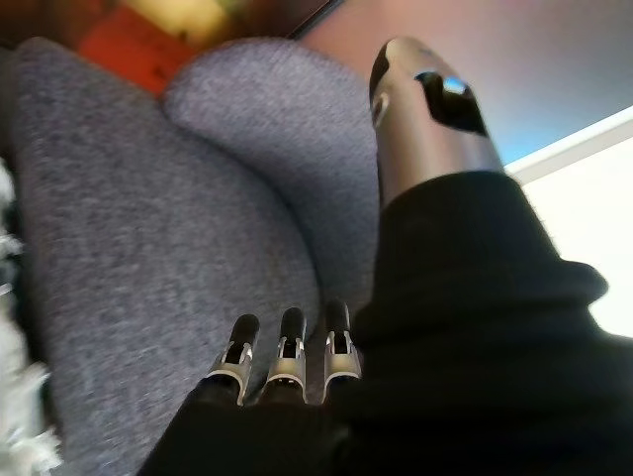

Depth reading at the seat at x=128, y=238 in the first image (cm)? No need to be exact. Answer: Roughly 36 cm.
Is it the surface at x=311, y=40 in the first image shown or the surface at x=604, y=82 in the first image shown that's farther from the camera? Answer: The surface at x=311, y=40 in the first image shown.
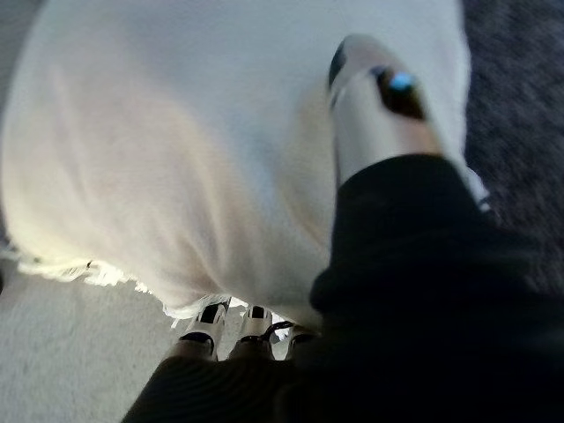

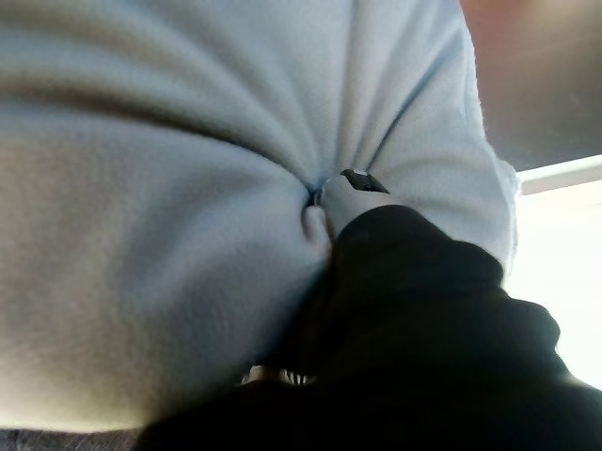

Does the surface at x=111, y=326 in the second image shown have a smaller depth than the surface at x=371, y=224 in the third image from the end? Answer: Yep.
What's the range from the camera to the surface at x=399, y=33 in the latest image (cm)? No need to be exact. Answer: Roughly 9 cm.
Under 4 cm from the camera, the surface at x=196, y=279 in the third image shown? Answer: Nope.
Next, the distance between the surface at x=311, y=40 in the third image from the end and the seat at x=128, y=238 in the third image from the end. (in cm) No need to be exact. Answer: Roughly 98 cm.
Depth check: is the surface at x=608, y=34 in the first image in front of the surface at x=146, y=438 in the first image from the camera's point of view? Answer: Nope.
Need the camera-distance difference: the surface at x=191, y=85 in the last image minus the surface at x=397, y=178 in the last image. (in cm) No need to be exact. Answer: Roughly -3 cm.
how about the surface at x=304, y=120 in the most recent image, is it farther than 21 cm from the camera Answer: Nope.
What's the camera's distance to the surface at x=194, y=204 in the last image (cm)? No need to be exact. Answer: Roughly 6 cm.
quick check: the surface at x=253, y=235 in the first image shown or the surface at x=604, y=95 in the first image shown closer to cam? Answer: The surface at x=253, y=235 in the first image shown.
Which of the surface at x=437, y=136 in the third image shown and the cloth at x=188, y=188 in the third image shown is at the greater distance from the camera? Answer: The surface at x=437, y=136 in the third image shown.
